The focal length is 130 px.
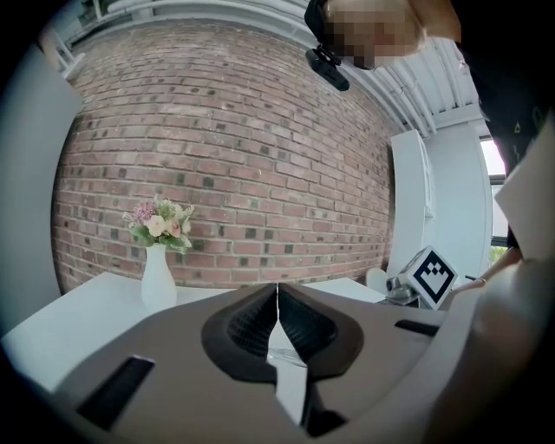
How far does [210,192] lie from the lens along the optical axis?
466 mm

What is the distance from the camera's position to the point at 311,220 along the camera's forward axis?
2.106 ft

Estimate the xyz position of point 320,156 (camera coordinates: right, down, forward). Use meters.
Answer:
(0.239, -0.343, 0.651)

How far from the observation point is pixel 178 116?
0.387m

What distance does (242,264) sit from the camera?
0.522 meters

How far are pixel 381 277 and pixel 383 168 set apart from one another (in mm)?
910

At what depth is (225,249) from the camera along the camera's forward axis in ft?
1.627

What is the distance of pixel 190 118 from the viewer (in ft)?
1.337

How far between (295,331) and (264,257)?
49.7 centimetres

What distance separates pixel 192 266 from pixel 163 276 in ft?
0.550

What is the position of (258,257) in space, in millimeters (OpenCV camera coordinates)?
(-75, 164, 548)

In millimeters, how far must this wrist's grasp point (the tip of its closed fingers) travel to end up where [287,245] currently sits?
494

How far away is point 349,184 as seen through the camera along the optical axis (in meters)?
0.746

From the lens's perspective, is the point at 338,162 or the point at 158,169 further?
the point at 338,162

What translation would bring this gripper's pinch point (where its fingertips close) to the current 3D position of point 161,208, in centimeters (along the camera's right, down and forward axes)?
(-27.4, -8.0, 13.8)

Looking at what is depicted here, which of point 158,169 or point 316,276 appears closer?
point 158,169

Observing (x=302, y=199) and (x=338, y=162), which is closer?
(x=302, y=199)

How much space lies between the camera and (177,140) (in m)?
0.399

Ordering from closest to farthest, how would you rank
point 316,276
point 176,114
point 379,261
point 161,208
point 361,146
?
point 161,208 < point 176,114 < point 316,276 < point 361,146 < point 379,261

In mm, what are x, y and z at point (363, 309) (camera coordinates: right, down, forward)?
(46, 48, 54)

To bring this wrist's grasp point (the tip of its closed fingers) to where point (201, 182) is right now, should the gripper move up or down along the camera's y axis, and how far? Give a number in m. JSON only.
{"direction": "up", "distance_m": 0.195}

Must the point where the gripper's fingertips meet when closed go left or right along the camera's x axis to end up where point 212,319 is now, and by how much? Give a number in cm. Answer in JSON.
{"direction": "left", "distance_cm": 3.9}

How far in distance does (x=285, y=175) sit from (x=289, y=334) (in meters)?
0.576

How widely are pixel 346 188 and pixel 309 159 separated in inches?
11.99

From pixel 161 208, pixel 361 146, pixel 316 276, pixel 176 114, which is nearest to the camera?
pixel 161 208

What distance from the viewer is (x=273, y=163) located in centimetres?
55.3

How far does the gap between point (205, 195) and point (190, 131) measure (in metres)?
0.281
